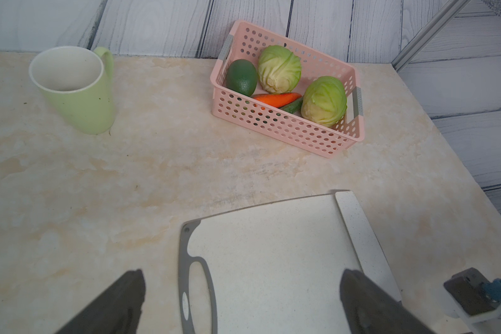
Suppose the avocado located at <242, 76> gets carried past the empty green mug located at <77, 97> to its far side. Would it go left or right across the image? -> Left.
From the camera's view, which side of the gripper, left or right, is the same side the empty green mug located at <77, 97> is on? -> Left.
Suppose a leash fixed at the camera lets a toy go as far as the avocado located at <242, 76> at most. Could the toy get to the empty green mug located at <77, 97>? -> Yes.
